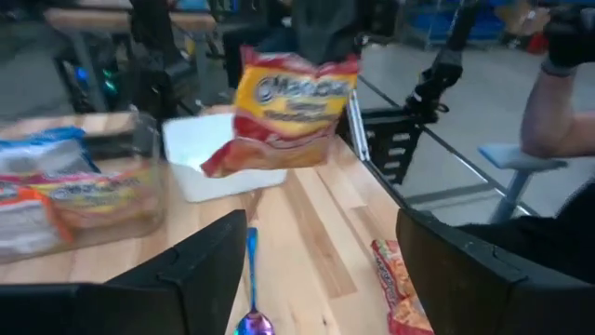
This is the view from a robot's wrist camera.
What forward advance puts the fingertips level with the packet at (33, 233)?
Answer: 22.1 cm forward.
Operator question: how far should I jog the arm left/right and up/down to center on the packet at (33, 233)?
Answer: Roughly 33.8 cm left and 14.2 cm down.
